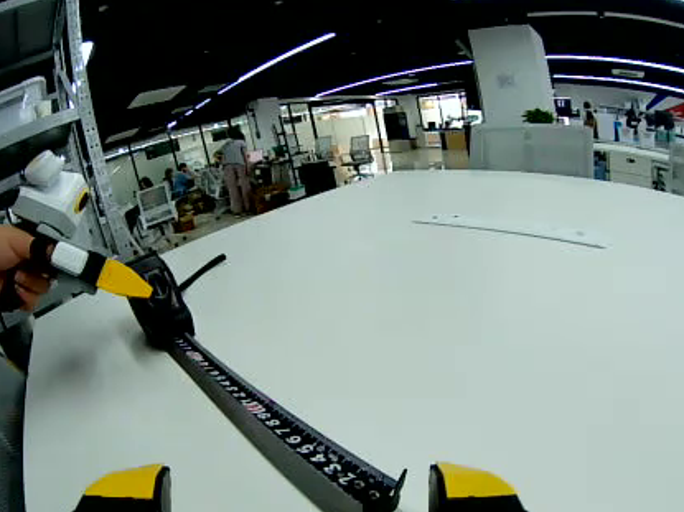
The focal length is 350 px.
Please compare the point at (201, 374) and the point at (312, 232) and say which is nearer to the camera. Answer: point at (201, 374)
what is distance of the point at (106, 493) to the camera
Report lengths in mm. No need to be exact. Digits only. Answer: 62
Depth-wise, the point at (520, 51) or the point at (285, 61): which comes first? Answer: point at (520, 51)
Camera-to-point at (223, 394) range, in mm? No need to be exact. Digits only. Answer: 202
Checking: how far is the point at (312, 232) from the point at (520, 51), in mm? No need to be exact. Digits only. Answer: 5302
I need the actual distance from the point at (223, 394) to the point at (513, 66), not the on-screen one. Report lengths in mm. No need to be exact. Digits only. Answer: 5542
Does the point at (513, 66) lie beyond 2000 millimetres of the camera? Reply YES or NO. Answer: YES
